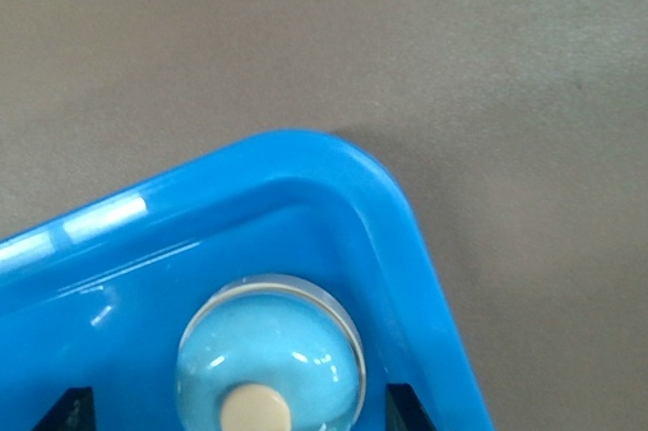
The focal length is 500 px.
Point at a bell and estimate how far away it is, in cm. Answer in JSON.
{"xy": [269, 393], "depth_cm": 13.8}
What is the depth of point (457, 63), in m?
0.16
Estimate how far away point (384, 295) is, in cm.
14.7
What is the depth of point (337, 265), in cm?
17.0
